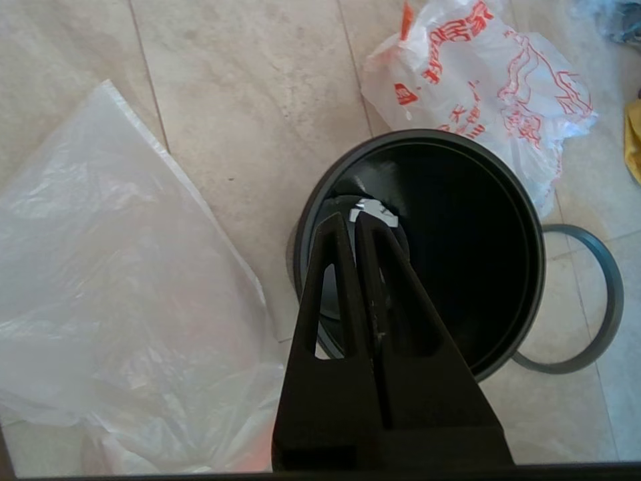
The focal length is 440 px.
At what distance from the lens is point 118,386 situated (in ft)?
1.251

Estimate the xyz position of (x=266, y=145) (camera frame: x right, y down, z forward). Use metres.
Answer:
(-0.083, -0.140, 0.653)

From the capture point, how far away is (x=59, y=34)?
59.8cm

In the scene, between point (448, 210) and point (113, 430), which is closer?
point (113, 430)

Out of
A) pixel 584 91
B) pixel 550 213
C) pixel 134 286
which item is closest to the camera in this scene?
pixel 134 286

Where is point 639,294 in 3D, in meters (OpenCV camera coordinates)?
(0.569, 0.097, 0.788)

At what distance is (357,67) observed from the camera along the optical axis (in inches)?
27.23

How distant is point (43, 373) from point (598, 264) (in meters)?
0.830

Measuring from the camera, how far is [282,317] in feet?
2.113

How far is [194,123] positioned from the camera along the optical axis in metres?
0.633

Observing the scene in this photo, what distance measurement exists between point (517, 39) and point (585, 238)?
1.368 ft

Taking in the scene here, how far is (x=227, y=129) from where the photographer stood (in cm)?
64.3

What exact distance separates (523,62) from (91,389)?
62.2 cm

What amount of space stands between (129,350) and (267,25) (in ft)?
1.674

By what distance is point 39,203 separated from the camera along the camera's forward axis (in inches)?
18.54

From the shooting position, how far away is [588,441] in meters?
0.761

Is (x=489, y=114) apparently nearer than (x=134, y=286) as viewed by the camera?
No

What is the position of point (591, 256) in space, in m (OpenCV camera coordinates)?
(0.469, 0.029, 0.768)

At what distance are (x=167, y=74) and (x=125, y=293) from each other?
1.163 feet

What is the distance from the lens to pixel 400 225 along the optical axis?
68.0 cm

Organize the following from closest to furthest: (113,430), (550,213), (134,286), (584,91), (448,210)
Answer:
(113,430)
(134,286)
(448,210)
(584,91)
(550,213)

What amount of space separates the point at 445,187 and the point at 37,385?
1.494 feet

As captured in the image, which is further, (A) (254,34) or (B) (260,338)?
(A) (254,34)
